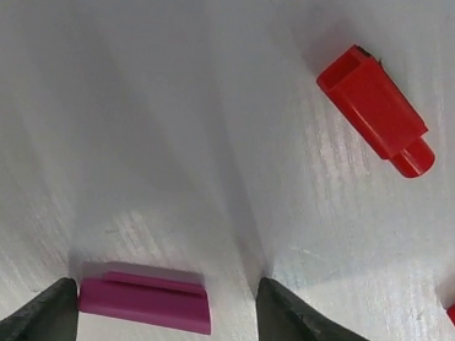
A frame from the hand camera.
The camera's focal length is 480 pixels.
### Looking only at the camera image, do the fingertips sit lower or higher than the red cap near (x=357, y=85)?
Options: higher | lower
lower

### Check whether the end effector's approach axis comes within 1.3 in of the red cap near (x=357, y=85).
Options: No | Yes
No

